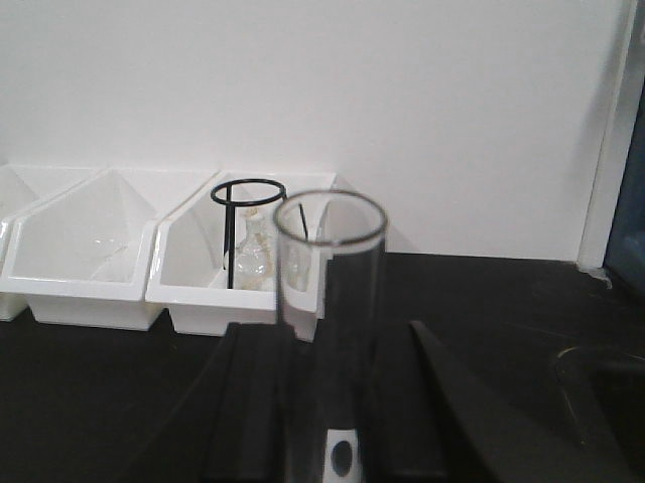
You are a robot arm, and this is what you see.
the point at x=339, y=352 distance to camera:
9.6 cm
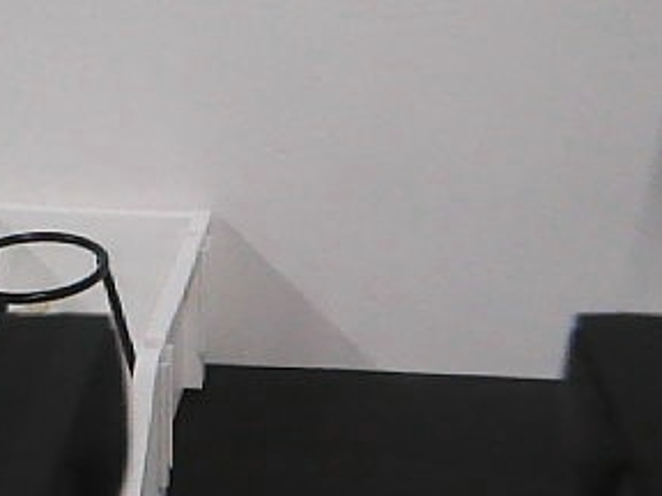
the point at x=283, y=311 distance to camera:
78.2 cm
